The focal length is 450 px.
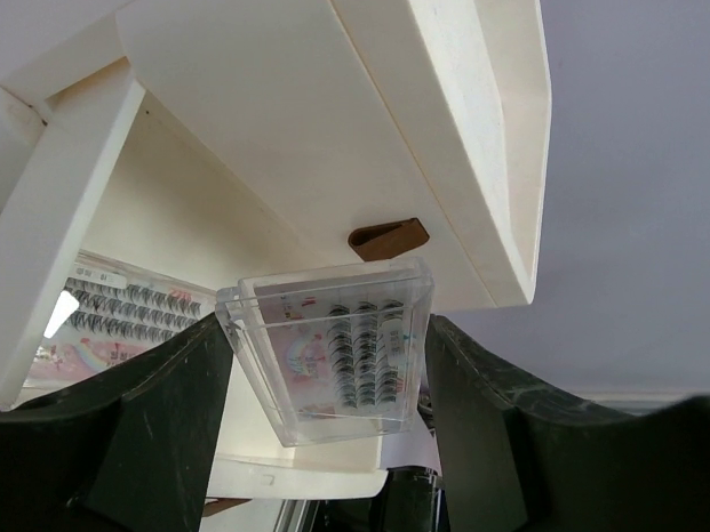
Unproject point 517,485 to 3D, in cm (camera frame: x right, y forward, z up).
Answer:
(2.4, 6.7, -3.3)

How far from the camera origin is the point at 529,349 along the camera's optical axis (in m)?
0.68

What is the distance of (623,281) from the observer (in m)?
0.54

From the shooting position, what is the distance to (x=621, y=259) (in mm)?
523

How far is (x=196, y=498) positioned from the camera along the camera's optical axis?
109 millimetres

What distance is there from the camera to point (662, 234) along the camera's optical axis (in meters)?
0.49

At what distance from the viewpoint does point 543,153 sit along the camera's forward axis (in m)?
0.35

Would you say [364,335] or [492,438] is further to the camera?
[364,335]

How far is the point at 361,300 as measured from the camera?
0.13 metres

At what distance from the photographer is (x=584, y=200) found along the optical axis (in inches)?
19.09

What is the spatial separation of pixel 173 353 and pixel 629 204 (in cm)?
50.4

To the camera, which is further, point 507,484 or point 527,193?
point 527,193

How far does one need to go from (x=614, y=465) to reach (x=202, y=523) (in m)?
0.38

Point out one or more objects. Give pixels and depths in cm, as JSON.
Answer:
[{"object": "packet", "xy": [336, 360], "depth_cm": 15.0}]

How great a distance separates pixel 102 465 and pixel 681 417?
7.5 centimetres

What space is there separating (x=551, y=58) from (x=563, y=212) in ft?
0.56

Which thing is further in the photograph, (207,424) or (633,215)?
(633,215)

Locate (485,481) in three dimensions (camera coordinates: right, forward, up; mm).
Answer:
(24, 83, -40)
